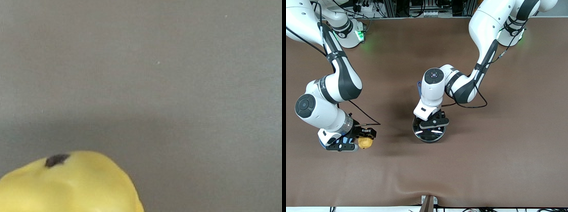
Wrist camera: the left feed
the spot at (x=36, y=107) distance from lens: 348 millimetres.
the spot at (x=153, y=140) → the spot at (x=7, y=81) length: 142 millimetres.
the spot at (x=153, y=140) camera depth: 336 millimetres.
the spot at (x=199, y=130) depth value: 332 millimetres.
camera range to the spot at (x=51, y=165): 125 millimetres.
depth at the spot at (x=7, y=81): 351 millimetres.
